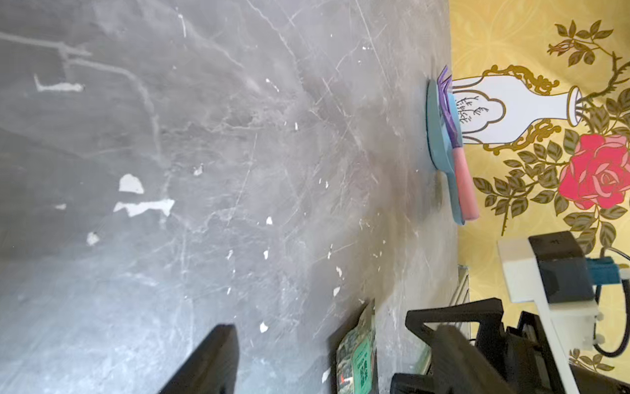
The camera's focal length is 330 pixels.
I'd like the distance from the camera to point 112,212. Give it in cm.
The depth of point 112,212 is 12.9 cm.
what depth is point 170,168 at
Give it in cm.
Seen from the camera, point 170,168 lies at a depth of 14.6 cm.
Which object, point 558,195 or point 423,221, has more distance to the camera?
Seen from the camera, of point 558,195 and point 423,221 the further one is point 558,195.
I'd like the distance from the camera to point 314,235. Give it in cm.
From where the picture was taken, point 314,235 is about 23.9 cm away.
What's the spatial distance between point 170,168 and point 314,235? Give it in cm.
The 3D distance between point 170,168 and point 314,235 comes to 11.7 cm.
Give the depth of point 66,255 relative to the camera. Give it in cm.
The picture puts point 66,255 at a depth of 11.8 cm.
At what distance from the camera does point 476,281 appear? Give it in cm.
Point 476,281 has a depth from the camera of 71.9 cm.
